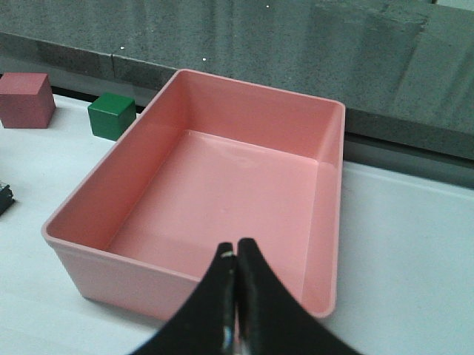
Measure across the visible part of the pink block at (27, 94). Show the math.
True size: about 8.0 cm
Edges: (27, 73), (27, 127)
Size in pixels = 127 - 73 = 54 px
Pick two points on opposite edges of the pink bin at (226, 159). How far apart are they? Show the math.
True size: about 25.1 cm
Edges: (75, 189), (339, 202)
Size in pixels = sqrt((339 - 75)^2 + (202 - 189)^2) = 264 px
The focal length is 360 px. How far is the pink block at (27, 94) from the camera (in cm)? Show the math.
Distance = focal length * true size / size in pixels = 360 * 8.0 / 54 = 53.3 cm
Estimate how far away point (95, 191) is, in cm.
35.8
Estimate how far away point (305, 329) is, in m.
0.068
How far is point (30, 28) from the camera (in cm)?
57.8
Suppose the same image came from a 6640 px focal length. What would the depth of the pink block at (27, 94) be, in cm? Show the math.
Distance = focal length * true size / size in pixels = 6640 * 8.0 / 54 = 983.7 cm
